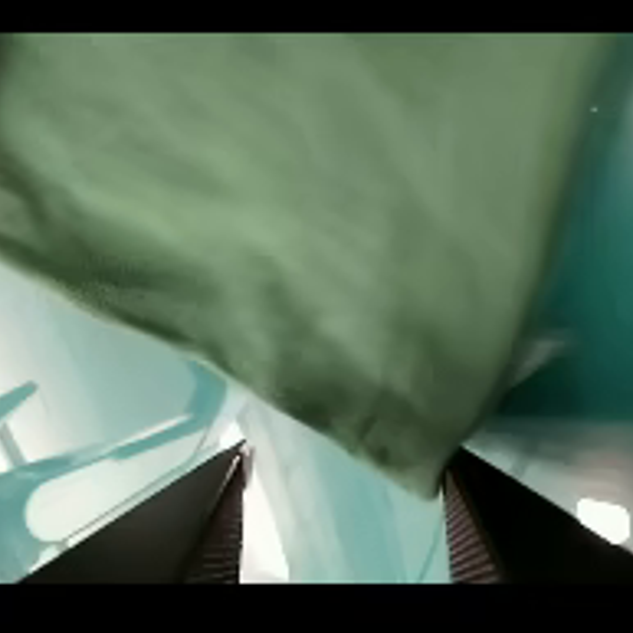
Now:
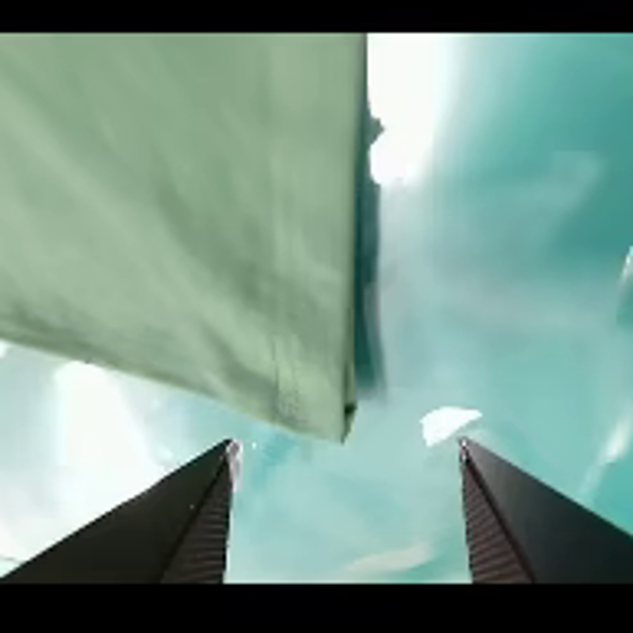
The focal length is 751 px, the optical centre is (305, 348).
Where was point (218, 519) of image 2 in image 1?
on the gripper
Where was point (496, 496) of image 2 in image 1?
on the gripper
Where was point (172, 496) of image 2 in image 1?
on the gripper
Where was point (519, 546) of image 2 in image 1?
on the gripper
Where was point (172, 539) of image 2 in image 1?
on the gripper
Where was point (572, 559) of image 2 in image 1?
on the gripper
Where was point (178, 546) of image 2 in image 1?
on the gripper
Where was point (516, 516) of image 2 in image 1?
on the gripper
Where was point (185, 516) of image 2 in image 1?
on the gripper
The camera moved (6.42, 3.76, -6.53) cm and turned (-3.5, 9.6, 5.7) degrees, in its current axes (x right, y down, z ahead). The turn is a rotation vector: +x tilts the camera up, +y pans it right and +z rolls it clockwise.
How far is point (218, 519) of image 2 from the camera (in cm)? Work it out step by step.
Same point in image 1: it moves with the camera, so can't triangulate
Depth: about 14.9 cm
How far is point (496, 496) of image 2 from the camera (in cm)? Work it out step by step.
Same point in image 1: it moves with the camera, so can't triangulate
Depth: about 14.7 cm
